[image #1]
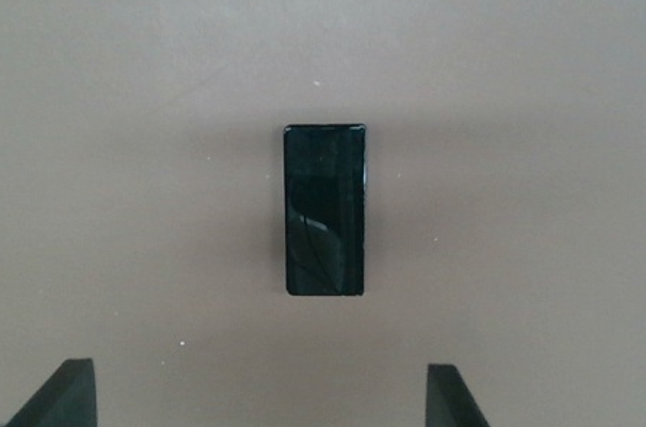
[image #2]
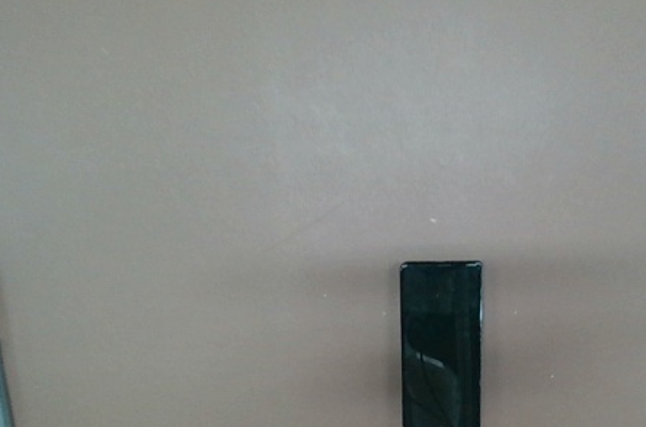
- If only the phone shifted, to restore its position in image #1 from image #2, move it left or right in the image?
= left
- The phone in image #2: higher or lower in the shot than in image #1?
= lower
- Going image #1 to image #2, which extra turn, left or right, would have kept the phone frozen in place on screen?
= right
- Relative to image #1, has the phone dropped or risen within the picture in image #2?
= dropped
